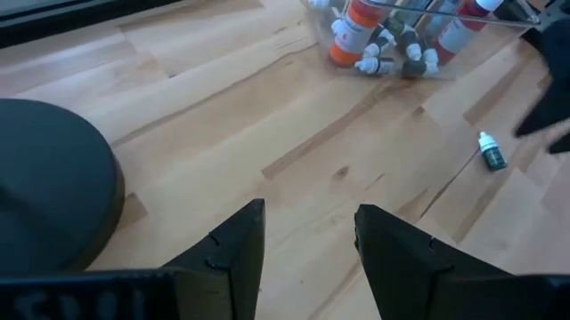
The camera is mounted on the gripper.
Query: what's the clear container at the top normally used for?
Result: Holding and storing small items
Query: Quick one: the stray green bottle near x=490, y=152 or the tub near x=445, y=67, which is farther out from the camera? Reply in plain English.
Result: The tub lies farther out.
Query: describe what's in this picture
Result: A wooden surface with a clear bin of assorted bottles at the top, a small dark green bottle on its own at the right, a round black object at the left, and black gripper jaws at the bottom.
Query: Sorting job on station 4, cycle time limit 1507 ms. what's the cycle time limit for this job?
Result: 1507 ms
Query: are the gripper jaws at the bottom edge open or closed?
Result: They are open, with a gap between them.
